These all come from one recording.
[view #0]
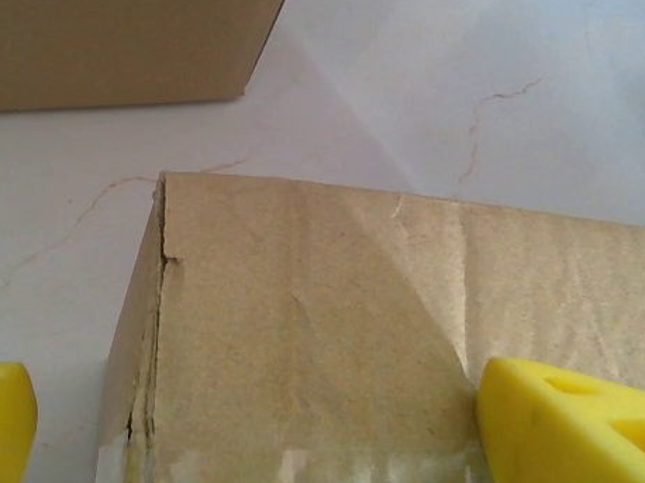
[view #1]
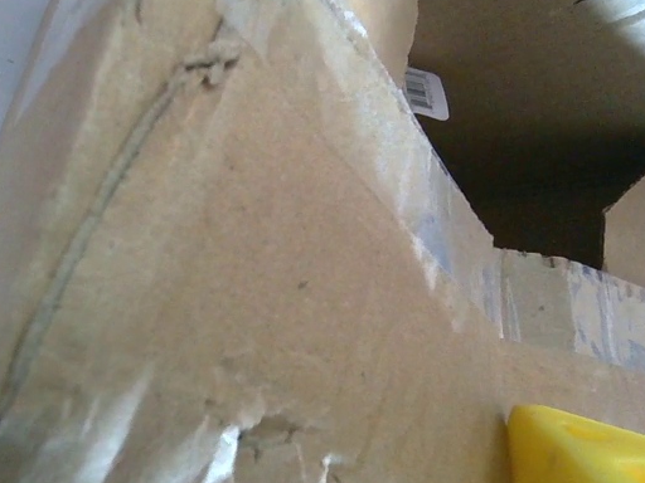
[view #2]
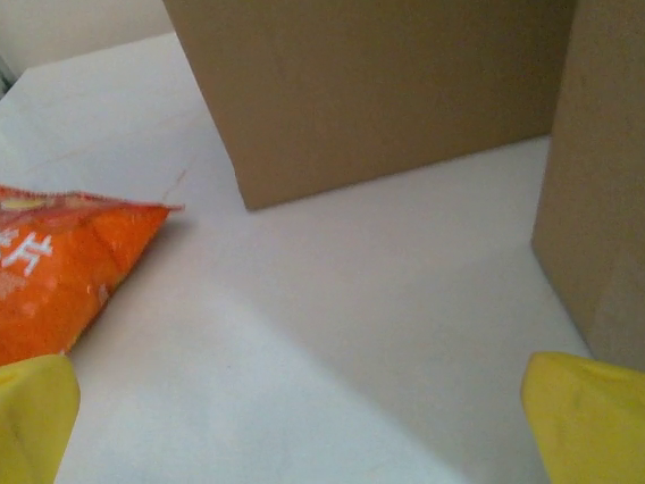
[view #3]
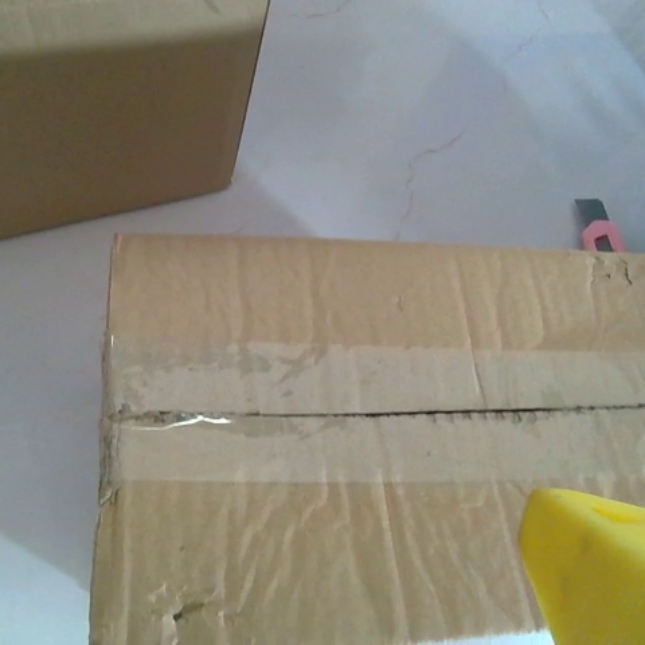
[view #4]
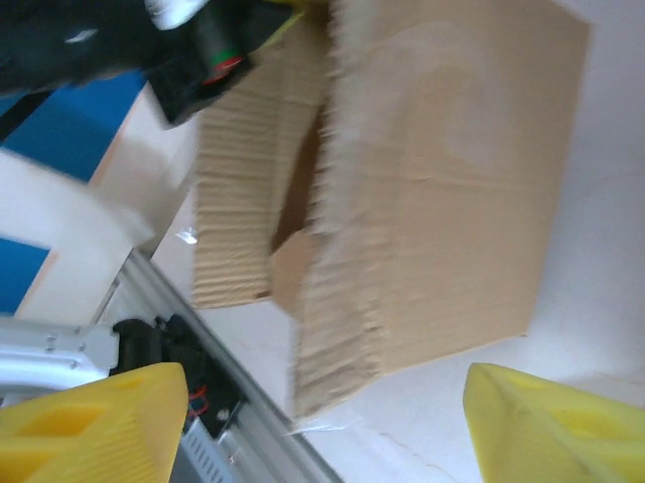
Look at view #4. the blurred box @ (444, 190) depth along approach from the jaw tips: 12.5 centimetres.
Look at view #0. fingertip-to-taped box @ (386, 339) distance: 2.4 centimetres.
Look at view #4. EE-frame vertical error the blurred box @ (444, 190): Up 0.4 centimetres.
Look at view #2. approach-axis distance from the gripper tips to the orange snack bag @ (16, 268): 7.4 centimetres.
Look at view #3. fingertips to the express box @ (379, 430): 8.7 centimetres.
